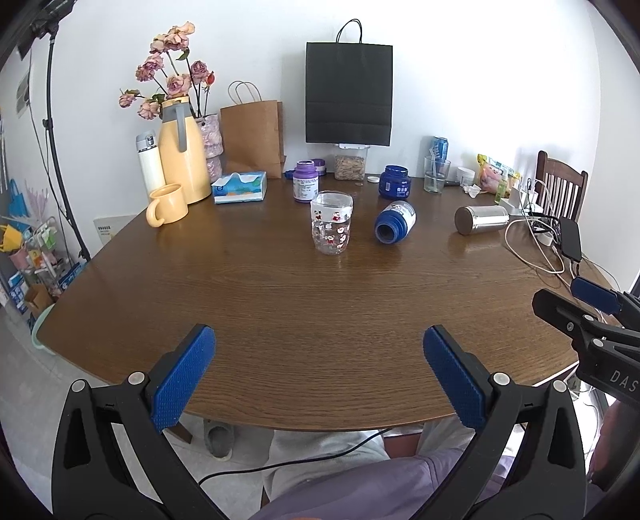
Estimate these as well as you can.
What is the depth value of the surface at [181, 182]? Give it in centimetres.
57.4 cm.
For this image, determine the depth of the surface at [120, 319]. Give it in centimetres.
28.3 cm.
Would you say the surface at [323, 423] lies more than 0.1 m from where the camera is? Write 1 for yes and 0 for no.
1
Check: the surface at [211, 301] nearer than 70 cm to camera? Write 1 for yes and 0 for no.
1
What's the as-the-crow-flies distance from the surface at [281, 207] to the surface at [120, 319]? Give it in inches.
16.8 in.
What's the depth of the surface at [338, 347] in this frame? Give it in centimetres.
27.1 cm.
